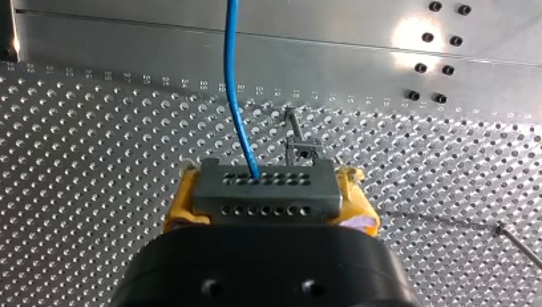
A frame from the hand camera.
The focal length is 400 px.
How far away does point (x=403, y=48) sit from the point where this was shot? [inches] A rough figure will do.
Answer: Around 17 in.
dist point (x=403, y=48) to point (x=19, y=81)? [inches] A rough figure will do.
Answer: It comes to 17 in.
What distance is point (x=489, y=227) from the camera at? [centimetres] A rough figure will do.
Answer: Close to 51 cm.
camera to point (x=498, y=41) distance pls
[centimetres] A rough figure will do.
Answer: Point (x=498, y=41) sits about 44 cm away.
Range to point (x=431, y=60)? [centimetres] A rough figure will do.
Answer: Its depth is about 44 cm.
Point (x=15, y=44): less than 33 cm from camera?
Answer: No
